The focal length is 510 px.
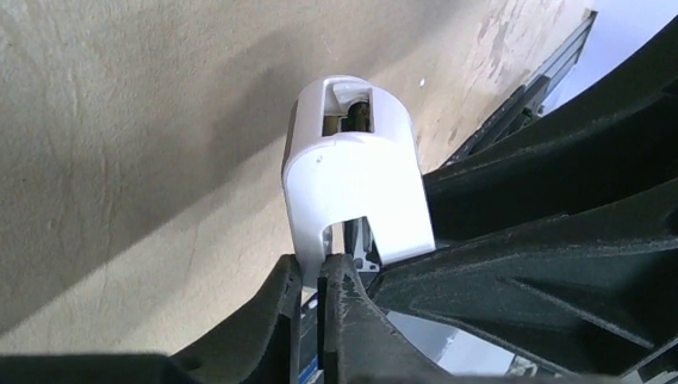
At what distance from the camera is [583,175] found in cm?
15.8

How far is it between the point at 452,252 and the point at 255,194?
7.7cm

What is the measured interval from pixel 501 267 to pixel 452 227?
1.34 inches

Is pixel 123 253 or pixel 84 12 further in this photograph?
pixel 123 253

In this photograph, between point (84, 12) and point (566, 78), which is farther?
point (566, 78)

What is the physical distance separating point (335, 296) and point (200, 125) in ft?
0.22

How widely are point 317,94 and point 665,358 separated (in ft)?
0.42

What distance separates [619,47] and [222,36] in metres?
0.69

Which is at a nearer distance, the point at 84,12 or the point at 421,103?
the point at 84,12

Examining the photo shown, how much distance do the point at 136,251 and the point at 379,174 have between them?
0.245ft

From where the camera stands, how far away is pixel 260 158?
17.5 cm

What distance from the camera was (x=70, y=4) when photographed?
0.318ft

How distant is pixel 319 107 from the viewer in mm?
122

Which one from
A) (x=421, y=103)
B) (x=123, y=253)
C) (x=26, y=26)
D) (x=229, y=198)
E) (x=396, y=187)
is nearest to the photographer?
(x=26, y=26)

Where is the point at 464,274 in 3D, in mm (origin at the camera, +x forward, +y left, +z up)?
(138, -34, -22)

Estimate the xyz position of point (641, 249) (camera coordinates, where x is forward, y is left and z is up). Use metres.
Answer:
(0.120, -0.072, -0.014)

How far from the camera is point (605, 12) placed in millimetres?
665

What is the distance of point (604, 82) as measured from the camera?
5.93 inches

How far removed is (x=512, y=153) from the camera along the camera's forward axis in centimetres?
15.1

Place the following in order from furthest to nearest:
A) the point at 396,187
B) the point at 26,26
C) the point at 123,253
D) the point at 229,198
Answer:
the point at 229,198
the point at 123,253
the point at 396,187
the point at 26,26

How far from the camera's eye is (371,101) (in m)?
0.12

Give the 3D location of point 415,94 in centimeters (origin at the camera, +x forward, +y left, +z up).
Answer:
(27.1, -4.1, 5.2)

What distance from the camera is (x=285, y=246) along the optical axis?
0.22 metres
